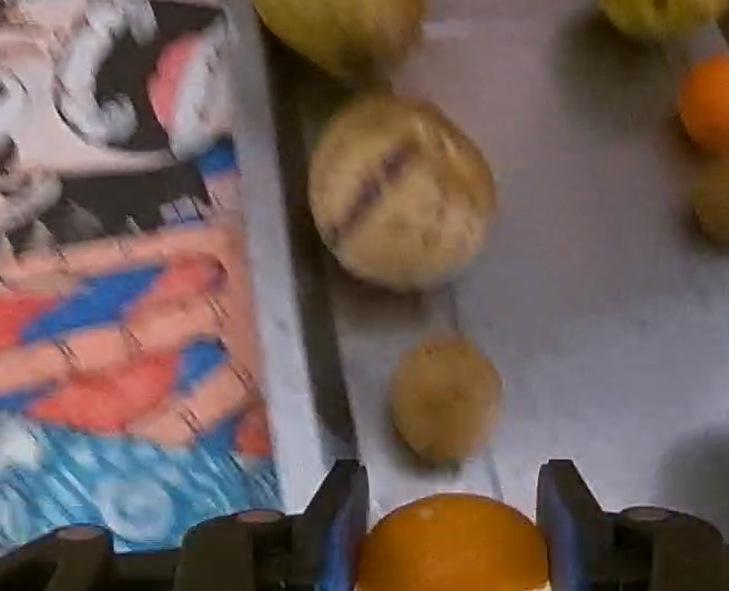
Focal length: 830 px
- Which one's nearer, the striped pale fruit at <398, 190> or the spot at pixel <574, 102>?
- the striped pale fruit at <398, 190>
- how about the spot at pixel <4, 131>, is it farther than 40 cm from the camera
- No.
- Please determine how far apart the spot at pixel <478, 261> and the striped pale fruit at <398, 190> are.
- The distance is about 5.0 cm.
